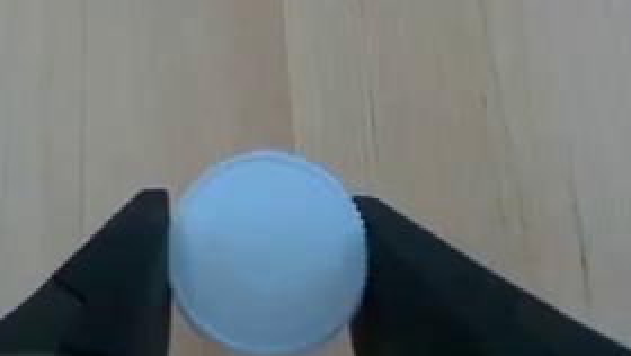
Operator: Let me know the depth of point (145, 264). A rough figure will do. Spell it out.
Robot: Eighty-two millimetres.
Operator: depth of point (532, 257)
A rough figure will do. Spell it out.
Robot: One hundred sixty-four millimetres.
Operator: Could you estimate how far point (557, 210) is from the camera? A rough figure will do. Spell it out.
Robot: One hundred sixty-seven millimetres.
